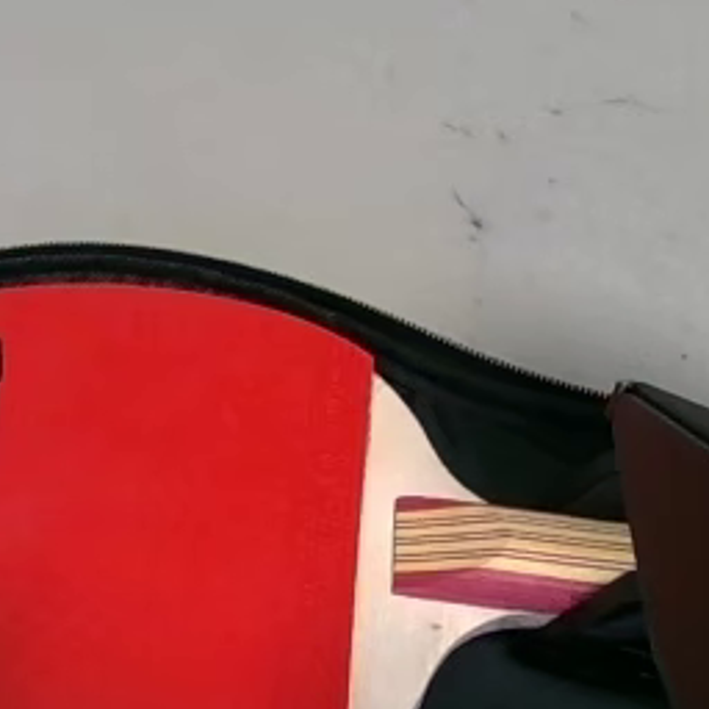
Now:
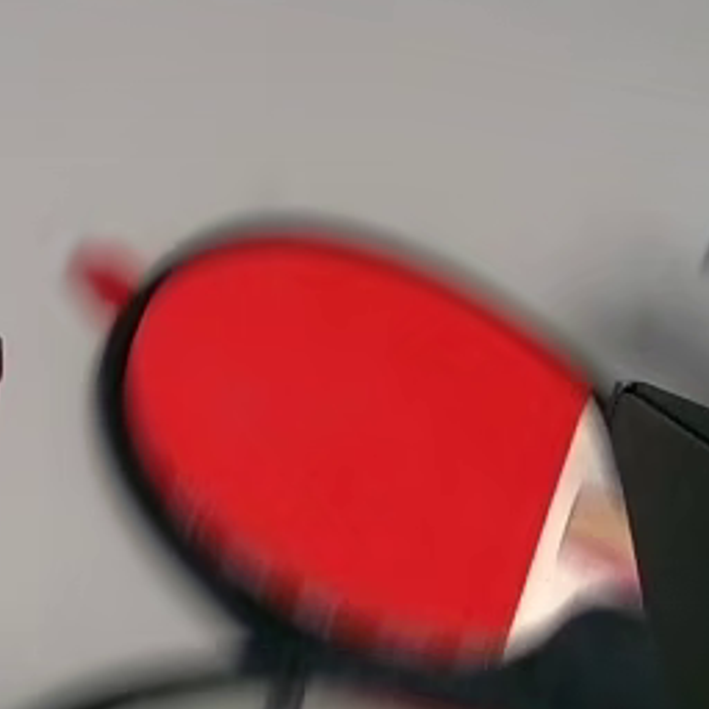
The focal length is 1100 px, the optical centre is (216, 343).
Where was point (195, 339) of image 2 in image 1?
out of view
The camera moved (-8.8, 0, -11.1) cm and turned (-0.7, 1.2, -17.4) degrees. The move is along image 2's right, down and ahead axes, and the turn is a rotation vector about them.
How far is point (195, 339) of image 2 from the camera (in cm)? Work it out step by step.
Same point in image 1: out of view, so can't triangulate
Depth by eye ≈ 35.2 cm
